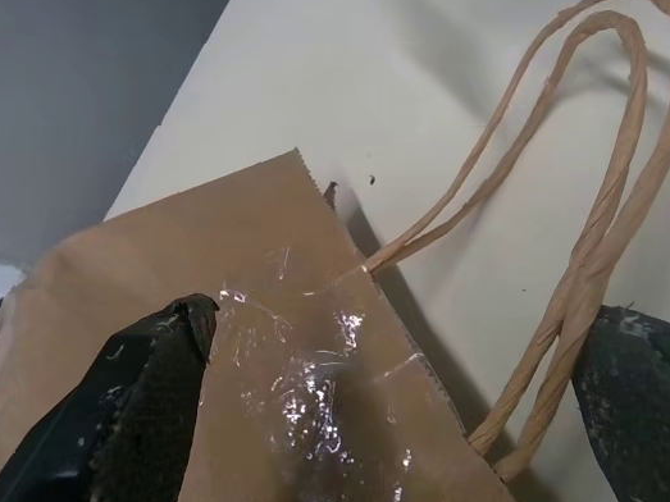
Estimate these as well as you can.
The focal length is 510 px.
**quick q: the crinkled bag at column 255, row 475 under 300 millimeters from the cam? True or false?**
true

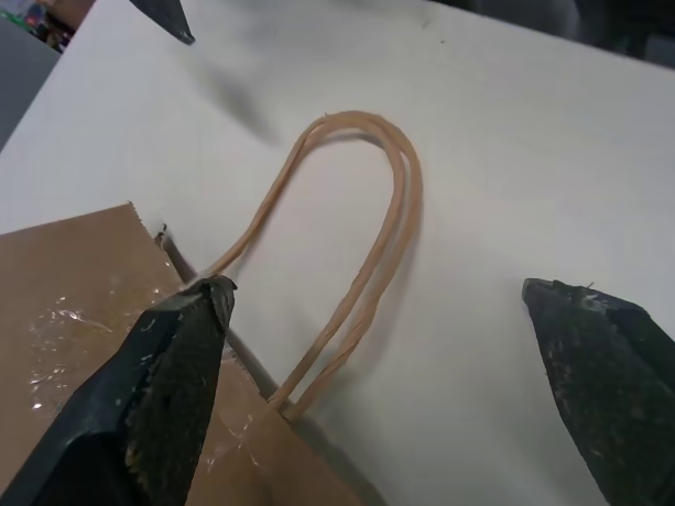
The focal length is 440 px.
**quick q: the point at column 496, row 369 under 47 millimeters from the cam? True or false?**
false

